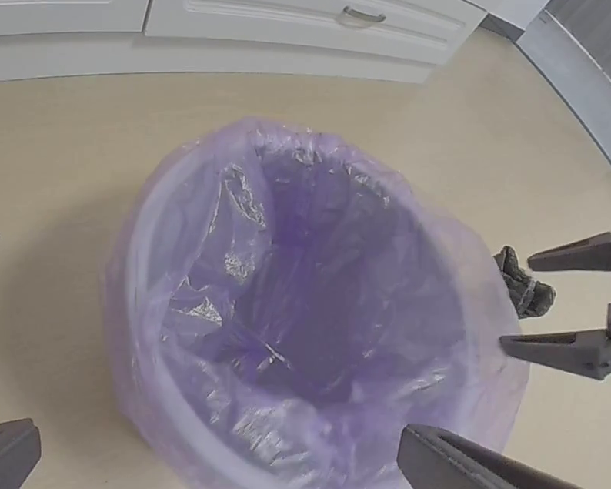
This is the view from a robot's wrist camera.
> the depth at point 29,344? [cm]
31.7 cm or so.
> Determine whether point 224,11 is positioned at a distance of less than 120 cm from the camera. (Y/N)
Y
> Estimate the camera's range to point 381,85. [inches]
Point 381,85 sits about 37.0 in away.
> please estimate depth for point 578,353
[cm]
Roughly 21.4 cm.
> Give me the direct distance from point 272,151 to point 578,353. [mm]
It comes to 222 mm.
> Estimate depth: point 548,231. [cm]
It's 101.6 cm away.
